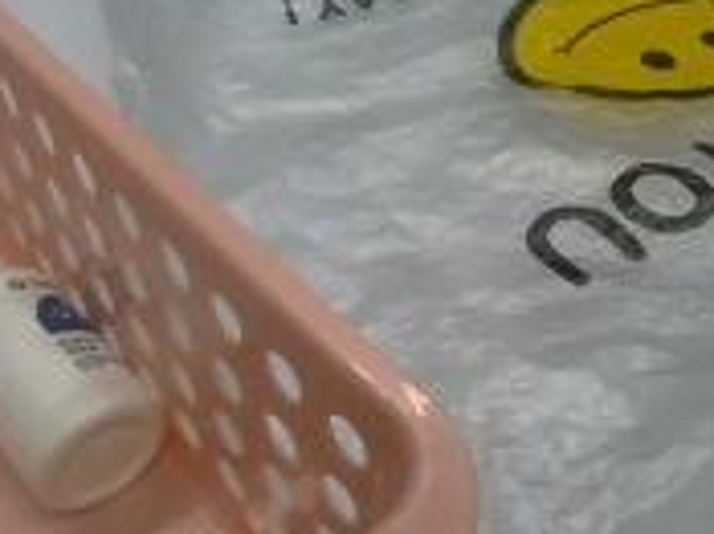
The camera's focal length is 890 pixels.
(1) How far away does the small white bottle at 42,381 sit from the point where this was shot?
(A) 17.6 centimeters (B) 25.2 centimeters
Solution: A
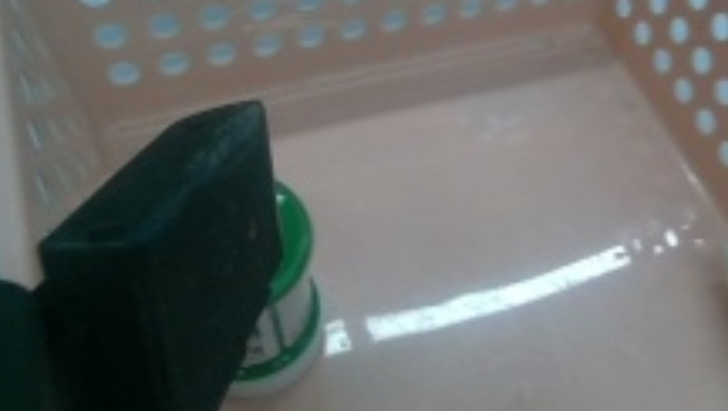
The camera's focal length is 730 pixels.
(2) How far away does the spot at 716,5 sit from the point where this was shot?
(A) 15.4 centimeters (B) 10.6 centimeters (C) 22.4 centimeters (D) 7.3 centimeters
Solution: C
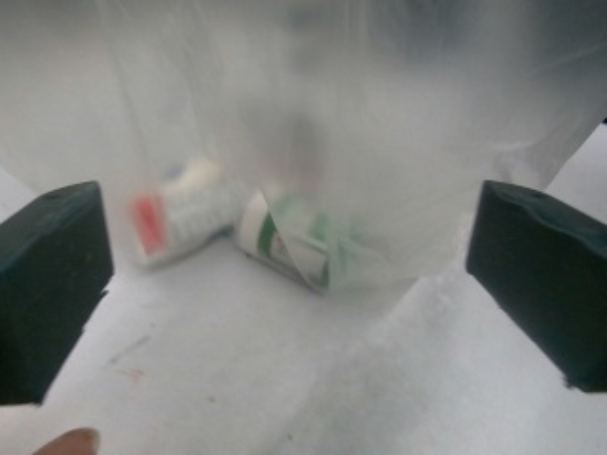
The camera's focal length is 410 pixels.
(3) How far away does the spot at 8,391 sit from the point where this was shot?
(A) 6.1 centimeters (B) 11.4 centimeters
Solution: A
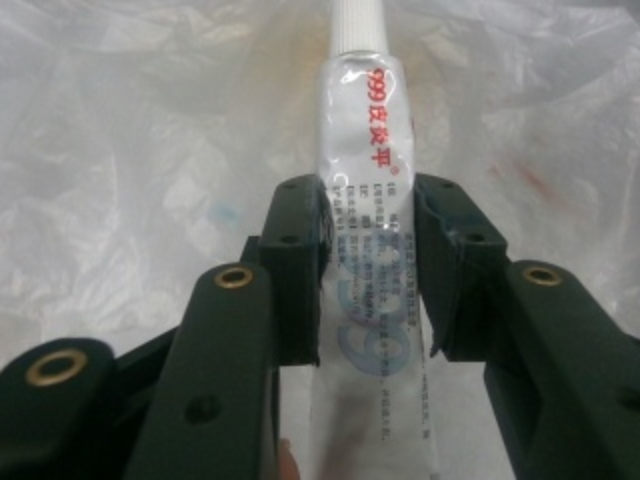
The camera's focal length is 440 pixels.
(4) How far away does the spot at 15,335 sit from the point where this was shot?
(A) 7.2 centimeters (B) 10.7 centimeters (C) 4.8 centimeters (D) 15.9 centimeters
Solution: D
